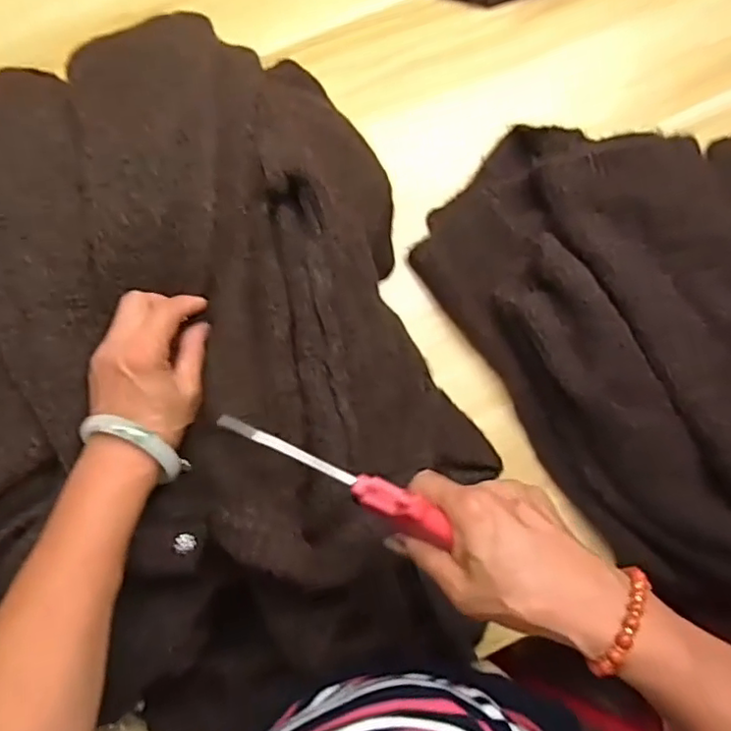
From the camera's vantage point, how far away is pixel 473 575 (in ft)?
1.174

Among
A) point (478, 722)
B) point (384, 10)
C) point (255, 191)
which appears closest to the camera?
point (478, 722)

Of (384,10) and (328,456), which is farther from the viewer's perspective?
(384,10)

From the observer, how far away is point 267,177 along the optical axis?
43.8 cm

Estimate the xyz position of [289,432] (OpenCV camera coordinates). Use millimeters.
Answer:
(-59, 48, 444)

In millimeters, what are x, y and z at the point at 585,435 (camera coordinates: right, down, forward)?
(198, 62, 577)

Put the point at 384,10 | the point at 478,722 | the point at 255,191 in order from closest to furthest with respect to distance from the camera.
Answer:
the point at 478,722 < the point at 255,191 < the point at 384,10

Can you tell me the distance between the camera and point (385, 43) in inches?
27.25

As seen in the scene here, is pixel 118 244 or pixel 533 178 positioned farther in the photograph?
pixel 533 178

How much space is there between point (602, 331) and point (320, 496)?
308mm

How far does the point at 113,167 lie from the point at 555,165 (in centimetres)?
43.4

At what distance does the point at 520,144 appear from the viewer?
2.160 feet

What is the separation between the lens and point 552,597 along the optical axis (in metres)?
0.342

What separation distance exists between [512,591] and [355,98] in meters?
0.553

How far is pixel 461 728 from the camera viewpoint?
0.371m

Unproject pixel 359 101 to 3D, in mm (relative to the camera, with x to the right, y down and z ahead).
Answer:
(-10, -310, 676)

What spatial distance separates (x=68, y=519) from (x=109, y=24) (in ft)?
1.908

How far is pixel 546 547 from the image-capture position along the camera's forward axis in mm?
358

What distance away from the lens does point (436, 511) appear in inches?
14.40

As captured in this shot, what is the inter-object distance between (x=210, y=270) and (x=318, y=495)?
187 mm

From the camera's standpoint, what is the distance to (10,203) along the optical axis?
398 millimetres

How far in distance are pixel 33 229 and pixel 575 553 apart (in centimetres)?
41.1

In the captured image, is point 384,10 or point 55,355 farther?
point 384,10
